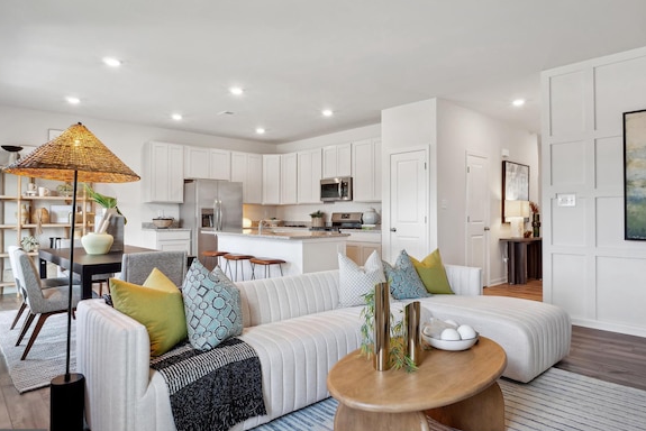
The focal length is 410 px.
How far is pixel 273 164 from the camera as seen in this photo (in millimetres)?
8413

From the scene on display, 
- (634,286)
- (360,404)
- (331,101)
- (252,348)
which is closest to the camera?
(360,404)

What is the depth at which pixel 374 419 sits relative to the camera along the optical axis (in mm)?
1700

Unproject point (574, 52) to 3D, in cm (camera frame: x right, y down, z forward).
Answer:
(243, -158, 394)

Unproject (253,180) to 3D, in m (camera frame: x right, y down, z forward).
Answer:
(-1.40, -0.71, 8.30)

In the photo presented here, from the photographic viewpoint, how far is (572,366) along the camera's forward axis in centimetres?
300

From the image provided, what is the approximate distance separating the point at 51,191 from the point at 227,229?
2660 mm

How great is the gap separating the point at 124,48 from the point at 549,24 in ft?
12.4

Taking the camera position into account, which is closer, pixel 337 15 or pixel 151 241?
pixel 337 15

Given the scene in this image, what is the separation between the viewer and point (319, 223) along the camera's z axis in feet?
25.8

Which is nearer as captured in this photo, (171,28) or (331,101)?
(171,28)

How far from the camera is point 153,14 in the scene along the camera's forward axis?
323 cm

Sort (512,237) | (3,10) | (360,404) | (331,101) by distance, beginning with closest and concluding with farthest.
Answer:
(360,404) < (3,10) < (331,101) < (512,237)

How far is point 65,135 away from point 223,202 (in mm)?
5094

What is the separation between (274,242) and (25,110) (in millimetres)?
4216

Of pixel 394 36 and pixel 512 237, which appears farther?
pixel 512 237

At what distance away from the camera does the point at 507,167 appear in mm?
6665

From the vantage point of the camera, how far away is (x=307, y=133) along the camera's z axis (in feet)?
25.8

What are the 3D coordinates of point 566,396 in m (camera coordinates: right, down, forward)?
(1.48, 1.10, 2.48)

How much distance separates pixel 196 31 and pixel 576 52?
3569 mm

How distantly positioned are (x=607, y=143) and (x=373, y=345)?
11.6 ft

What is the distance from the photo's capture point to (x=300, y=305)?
299 centimetres

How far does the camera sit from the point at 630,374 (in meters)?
2.85
